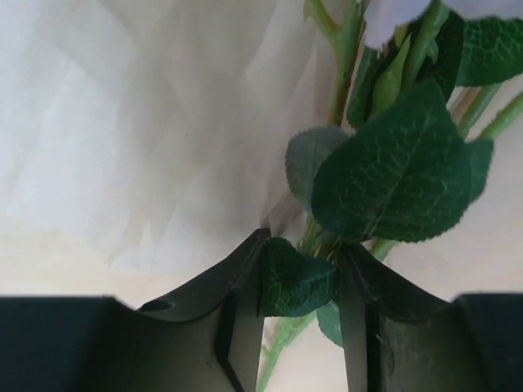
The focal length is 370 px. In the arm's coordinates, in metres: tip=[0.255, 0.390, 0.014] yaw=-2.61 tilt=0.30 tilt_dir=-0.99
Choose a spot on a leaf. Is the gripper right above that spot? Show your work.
Leaf: pixel (296, 282)
Going straight down, the gripper lands at: (300, 237)
Gap right in the picture ≈ -0.001 m
Gap up in the picture ≈ 0.010 m (as if seen from straight overhead; perspective puts the point's pixel below the landing spot)
Picture right, in the arm's axes = (cos(yaw), sin(yaw)) = (cos(-2.61), sin(-2.61)) = (-0.862, -0.507)
Picture up, in the arm's axes = (-sin(yaw), cos(yaw)) = (0.507, -0.862)
Move = gap right × picture right + gap up × picture up = -0.001 × (-0.862, -0.507) + 0.010 × (0.507, -0.862) = (0.006, -0.008) m
New position = tip + move = (0.255, 0.390) + (0.006, -0.008) = (0.261, 0.382) m
Length of the move = √(0.006² + (-0.008)²) = 0.010 m
Lined up (within 0.02 m)? 0.010 < 0.02, so yes
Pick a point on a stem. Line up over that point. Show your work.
Stem: pixel (292, 333)
Going straight down, the gripper lands at: (300, 237)
Gap right in the picture ≈ -0.005 m
Gap up in the picture ≈ -0.057 m
Picture right, in the arm's axes = (cos(yaw), sin(yaw)) = (cos(-2.61), sin(-2.61)) = (-0.862, -0.507)
Picture up, in the arm's axes = (-sin(yaw), cos(yaw)) = (0.507, -0.862)
Move = gap right × picture right + gap up × picture up = -0.005 × (-0.862, -0.507) + (-0.057) × (0.507, -0.862) = (-0.025, 0.052) m
New position = tip + move = (0.255, 0.390) + (-0.025, 0.052) = (0.230, 0.442) m
Length of the move = √((-0.025)² + 0.052²) = 0.058 m
Already lined up (within 0.02 m)? 0.058 ≥ 0.02, so no
